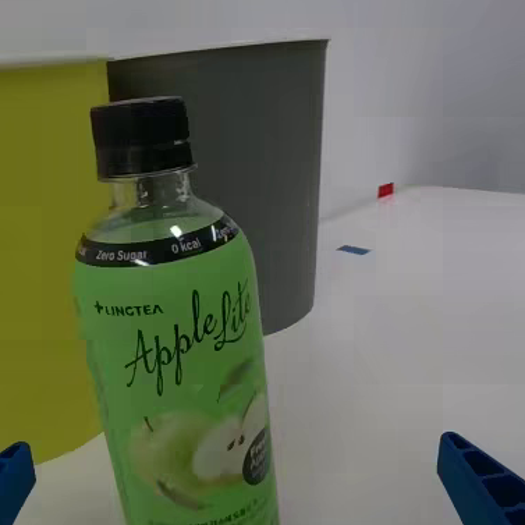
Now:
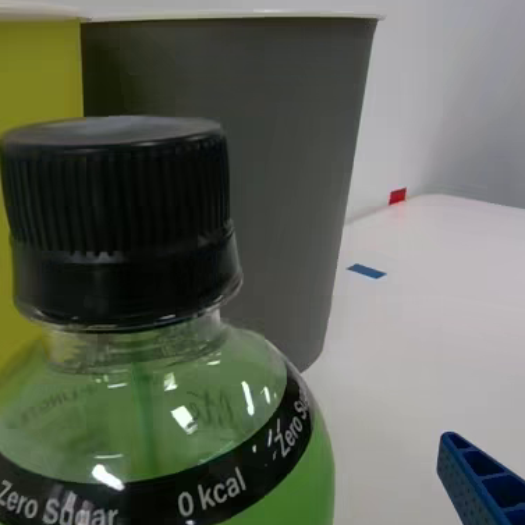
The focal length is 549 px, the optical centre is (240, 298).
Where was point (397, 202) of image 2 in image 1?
[386, 195]
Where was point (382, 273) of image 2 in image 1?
[366, 250]
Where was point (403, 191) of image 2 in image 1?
[390, 185]
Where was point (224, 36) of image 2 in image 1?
[209, 63]
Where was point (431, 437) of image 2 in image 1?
[394, 360]
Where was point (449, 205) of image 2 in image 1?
[432, 194]
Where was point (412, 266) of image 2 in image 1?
[394, 244]
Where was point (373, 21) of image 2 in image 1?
[324, 42]
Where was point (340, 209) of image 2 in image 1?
[313, 189]
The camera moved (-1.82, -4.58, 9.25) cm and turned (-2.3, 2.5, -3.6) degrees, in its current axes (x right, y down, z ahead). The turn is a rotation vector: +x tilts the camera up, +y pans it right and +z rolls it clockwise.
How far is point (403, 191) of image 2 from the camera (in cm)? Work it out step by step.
Match in image 1: (390, 185)
Lens distortion: small
Without the rotation = (390, 185) rotated by (2.3, -2.5, 3.6) degrees = (373, 172)
Parallax in x = 373 − 403 = -30 px
Pixels from centre = 373 − 240 = 133 px
Depth = (focal length × move right − pixels from centre × move ahead) ÷ parallax = (549 × (-1.82) − 133 × 9.25) ÷ (-30) = (-999.18 − 1230.25) ÷ (-30) = -2229.43 ÷ (-30) = 74.3 cm
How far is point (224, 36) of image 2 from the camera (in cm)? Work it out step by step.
Match in image 1: (209, 63)
Lens distortion: small
Without the rotation = (209, 63) rotated by (2.3, -2.5, 3.6) degrees = (200, 33)
Parallax in x = 200 − 224 = -24 px
Pixels from centre = 200 − 240 = -40 px
Depth = (focal length × move right − pixels from centre × move ahead) ÷ parallax = (549 × (-1.82) − (-40) × 9.25) ÷ (-24) = (-999.18 − (-370)) ÷ (-24) = -629.18 ÷ (-24) = 26.2 cm
